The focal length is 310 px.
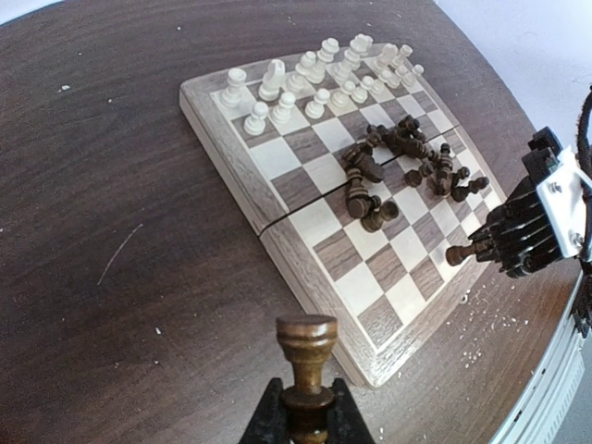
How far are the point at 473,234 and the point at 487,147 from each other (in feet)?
0.838

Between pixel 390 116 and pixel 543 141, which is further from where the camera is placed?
pixel 390 116

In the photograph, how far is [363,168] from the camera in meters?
0.245

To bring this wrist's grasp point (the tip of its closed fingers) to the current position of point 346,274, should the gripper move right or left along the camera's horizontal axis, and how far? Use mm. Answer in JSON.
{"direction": "right", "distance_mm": 29}

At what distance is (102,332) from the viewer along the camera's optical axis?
0.174m

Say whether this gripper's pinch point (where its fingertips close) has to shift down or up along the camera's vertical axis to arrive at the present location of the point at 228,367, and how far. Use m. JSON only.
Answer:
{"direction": "down", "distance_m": 0.041}

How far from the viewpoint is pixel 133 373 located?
17.3 cm

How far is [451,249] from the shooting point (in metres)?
0.244

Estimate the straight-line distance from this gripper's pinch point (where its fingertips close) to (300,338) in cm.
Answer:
3.4

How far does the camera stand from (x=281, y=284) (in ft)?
0.755

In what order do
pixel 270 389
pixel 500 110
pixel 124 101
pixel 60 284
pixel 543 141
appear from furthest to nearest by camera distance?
pixel 500 110 → pixel 124 101 → pixel 60 284 → pixel 543 141 → pixel 270 389

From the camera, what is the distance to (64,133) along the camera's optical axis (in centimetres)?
20.1

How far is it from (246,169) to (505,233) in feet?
0.566

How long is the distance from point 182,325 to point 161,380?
1.66 inches

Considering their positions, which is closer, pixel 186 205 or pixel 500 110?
pixel 186 205

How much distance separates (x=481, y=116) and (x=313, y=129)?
341mm

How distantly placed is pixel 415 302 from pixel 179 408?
7.67 inches

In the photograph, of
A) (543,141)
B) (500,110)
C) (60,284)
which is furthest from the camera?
(500,110)

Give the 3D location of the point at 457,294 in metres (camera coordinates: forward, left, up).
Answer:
(0.257, -0.139, -0.058)

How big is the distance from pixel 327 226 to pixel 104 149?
0.191 m

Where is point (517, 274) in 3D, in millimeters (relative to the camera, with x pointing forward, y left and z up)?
(117, -96, -20)

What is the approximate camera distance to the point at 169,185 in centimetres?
22.3

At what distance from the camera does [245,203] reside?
221 mm

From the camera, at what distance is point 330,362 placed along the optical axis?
0.222 metres

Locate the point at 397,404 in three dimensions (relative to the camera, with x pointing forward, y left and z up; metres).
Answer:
(0.229, -0.079, -0.148)

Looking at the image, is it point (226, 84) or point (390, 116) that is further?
point (390, 116)

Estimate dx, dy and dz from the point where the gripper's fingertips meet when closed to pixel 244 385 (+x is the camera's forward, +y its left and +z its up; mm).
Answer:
(104, 43, -55)
